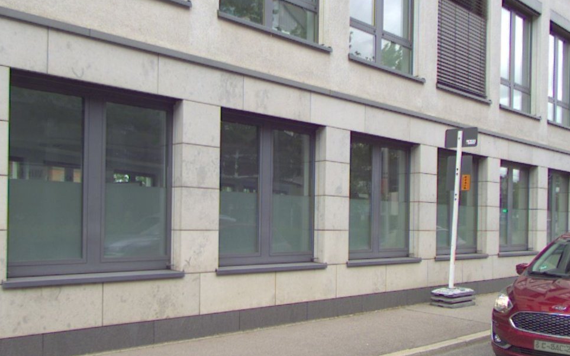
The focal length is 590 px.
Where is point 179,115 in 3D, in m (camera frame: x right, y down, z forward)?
(-1.28, -0.72, 7.00)

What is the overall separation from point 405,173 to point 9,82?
25.0 ft

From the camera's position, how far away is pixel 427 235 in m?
11.0

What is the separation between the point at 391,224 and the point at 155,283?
5.26 metres

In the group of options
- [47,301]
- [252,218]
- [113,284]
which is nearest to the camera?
[47,301]

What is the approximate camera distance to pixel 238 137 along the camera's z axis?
11805 mm

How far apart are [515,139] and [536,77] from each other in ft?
7.34

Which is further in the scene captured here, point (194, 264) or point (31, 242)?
point (194, 264)

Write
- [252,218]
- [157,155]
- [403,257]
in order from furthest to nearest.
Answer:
[403,257], [252,218], [157,155]

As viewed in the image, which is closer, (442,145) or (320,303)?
(320,303)

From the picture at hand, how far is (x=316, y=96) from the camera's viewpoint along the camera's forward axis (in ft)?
28.7

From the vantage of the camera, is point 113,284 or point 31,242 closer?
point 31,242

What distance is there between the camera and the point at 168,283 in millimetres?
6658

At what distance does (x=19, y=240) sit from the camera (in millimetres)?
5572

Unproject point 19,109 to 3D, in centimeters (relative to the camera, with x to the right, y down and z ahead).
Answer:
(-408, -102, 870)

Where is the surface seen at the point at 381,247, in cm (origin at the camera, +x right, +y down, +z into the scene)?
(162, 115, 1027)

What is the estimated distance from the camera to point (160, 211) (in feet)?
22.7

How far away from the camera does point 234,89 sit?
24.8 feet

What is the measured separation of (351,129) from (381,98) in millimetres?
948

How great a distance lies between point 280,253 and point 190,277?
5.93 feet

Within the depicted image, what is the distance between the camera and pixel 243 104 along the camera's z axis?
25.1 ft

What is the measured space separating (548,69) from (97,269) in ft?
42.2

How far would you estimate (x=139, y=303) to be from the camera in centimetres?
635
